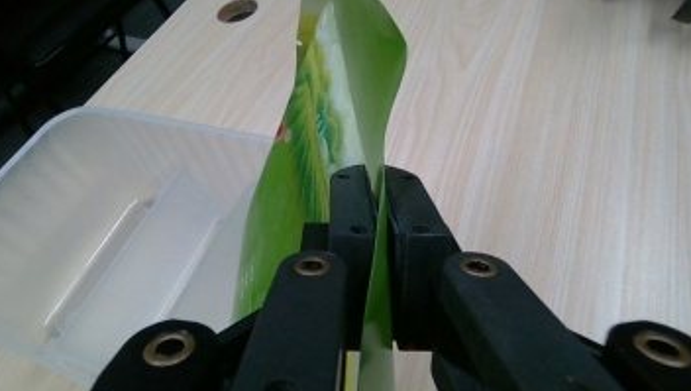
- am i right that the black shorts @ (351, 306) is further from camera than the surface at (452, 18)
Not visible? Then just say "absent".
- absent
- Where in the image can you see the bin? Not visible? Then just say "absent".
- (73, 193)
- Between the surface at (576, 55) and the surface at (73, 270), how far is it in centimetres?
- About 44.1 cm
